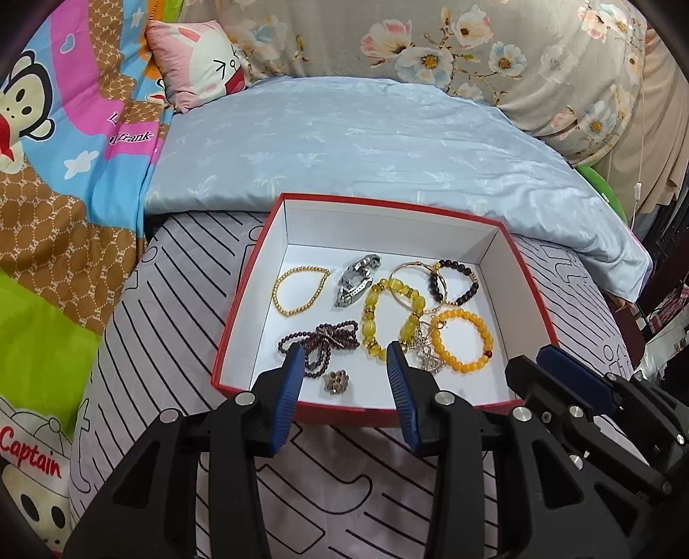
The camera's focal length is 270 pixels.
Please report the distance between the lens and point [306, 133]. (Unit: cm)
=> 40.5
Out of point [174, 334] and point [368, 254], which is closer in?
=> point [174, 334]
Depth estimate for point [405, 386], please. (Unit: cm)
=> 9.0
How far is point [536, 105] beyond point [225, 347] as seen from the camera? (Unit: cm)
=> 55.1
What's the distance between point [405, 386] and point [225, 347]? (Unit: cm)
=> 10.1
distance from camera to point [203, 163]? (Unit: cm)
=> 32.0
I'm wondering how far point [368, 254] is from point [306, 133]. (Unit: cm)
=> 27.6
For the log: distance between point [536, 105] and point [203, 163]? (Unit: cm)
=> 119.0
